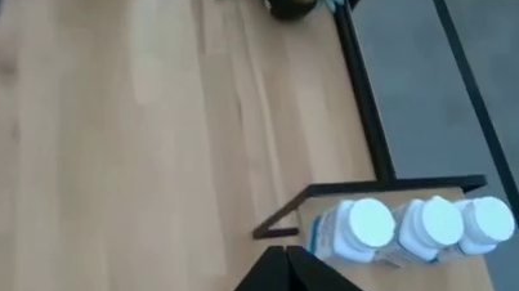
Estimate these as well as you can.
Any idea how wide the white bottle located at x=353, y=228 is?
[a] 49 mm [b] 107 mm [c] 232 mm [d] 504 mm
a
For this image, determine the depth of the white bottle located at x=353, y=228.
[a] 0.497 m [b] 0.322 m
b
